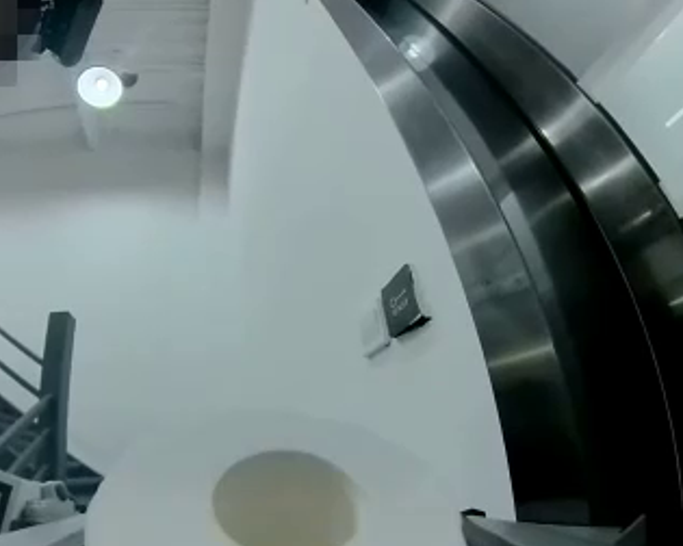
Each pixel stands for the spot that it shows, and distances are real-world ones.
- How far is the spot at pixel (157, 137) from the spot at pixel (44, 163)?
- 1.81 m
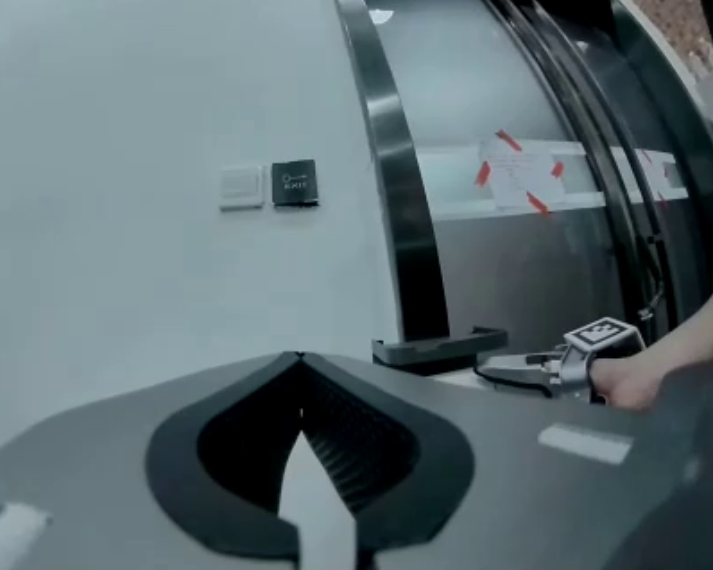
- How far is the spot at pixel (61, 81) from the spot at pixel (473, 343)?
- 1.30 m
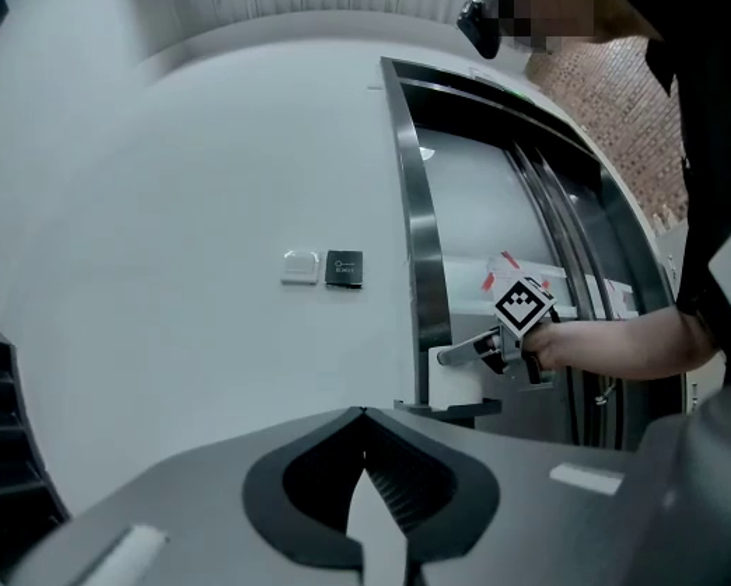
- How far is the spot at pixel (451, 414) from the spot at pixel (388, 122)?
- 1.01 m
